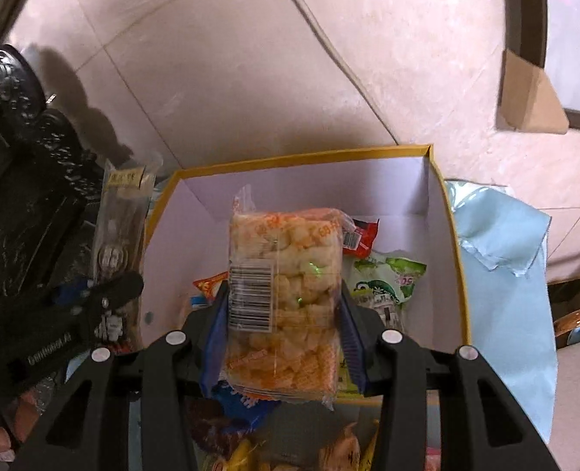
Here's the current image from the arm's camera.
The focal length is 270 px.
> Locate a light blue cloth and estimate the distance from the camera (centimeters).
(500, 248), 25.1 cm
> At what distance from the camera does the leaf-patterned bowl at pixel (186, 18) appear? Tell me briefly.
This image doesn't seem to have a leaf-patterned bowl in it.
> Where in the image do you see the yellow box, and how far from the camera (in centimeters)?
(455, 267), 17.3 cm
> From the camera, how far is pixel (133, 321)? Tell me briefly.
Pixel (133, 321) sits 15.7 cm from the camera.
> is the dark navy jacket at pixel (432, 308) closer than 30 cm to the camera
I don't see any dark navy jacket in this image.
